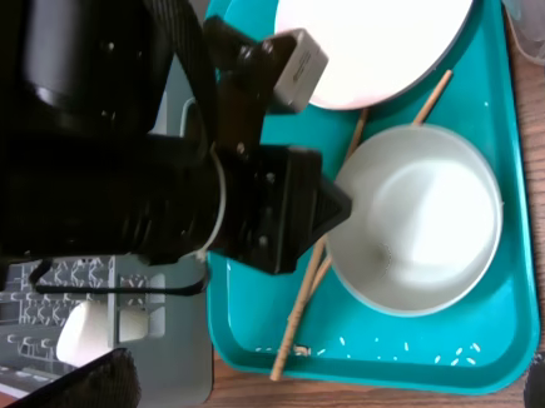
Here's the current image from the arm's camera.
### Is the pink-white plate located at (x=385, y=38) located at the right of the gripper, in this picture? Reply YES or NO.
YES

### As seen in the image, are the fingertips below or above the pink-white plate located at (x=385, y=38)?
Below

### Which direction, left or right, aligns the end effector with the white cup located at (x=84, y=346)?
Left

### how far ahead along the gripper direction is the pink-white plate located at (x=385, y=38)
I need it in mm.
Around 287 mm

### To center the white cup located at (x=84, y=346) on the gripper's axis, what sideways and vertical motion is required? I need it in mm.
221 mm left and 179 mm down

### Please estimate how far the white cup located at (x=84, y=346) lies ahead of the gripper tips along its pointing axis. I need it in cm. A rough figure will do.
Around 21 cm

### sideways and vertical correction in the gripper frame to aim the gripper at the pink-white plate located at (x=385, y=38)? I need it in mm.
42 mm right and 72 mm up

